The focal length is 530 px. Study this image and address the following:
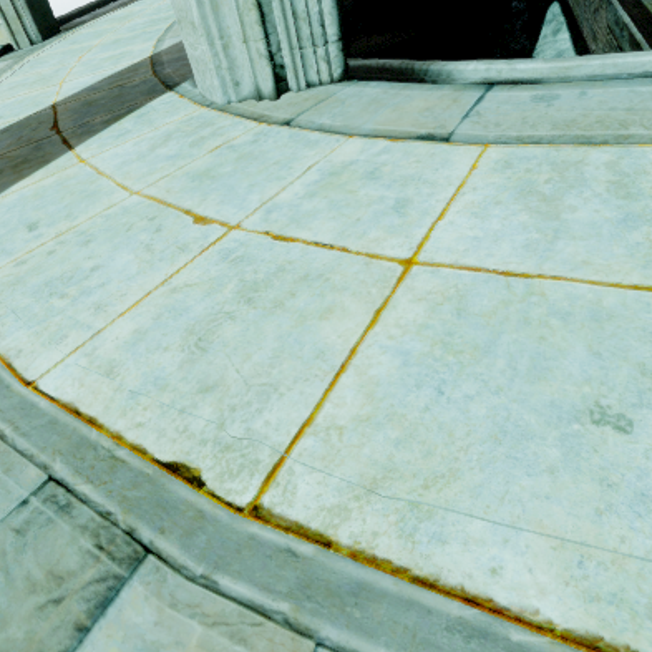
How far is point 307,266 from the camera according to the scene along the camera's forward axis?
2.04 meters

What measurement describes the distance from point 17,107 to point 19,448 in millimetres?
4477

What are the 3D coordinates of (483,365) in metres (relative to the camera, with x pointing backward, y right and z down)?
(-1.53, 0.44, 0.11)

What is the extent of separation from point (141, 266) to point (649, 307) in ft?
6.12

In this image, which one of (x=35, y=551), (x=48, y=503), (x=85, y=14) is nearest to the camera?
(x=35, y=551)

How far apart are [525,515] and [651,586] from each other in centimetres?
24

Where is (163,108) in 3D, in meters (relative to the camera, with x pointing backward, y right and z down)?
(-3.88, -1.22, -1.62)

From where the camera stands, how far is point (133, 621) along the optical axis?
1148 mm

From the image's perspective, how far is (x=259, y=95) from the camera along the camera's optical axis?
3.55m

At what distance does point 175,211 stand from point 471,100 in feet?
5.56

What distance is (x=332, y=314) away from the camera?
5.93 feet

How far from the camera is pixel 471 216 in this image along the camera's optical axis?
82.5 inches

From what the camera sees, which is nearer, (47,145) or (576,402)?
(576,402)

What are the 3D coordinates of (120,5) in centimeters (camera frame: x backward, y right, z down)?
(-844, -337, -521)

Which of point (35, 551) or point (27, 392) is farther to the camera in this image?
point (27, 392)

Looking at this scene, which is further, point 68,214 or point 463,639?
point 68,214

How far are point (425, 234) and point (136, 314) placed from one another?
3.77 ft

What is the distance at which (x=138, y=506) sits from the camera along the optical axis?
1364mm

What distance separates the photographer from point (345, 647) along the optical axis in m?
1.05

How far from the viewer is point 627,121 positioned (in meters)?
2.43

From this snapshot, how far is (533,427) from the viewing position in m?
1.36

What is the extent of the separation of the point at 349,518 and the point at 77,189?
2660 mm

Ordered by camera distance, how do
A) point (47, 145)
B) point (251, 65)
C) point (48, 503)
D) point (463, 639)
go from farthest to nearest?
1. point (47, 145)
2. point (251, 65)
3. point (48, 503)
4. point (463, 639)
